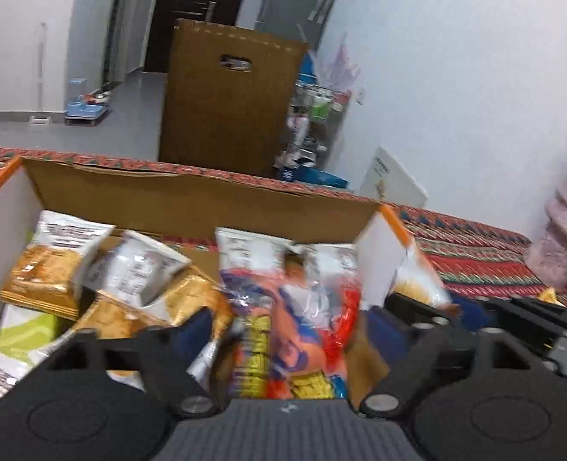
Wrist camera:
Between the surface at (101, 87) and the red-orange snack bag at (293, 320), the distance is 135.5 in.
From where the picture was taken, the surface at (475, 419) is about 1.8 in away.
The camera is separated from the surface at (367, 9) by 59.9 in.
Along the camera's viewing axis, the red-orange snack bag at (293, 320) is 7.1 in out.
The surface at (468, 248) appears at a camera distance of 16.2 in.
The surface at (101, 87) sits 103.5 in from the camera.
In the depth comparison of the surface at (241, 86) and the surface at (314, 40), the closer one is the surface at (241, 86).
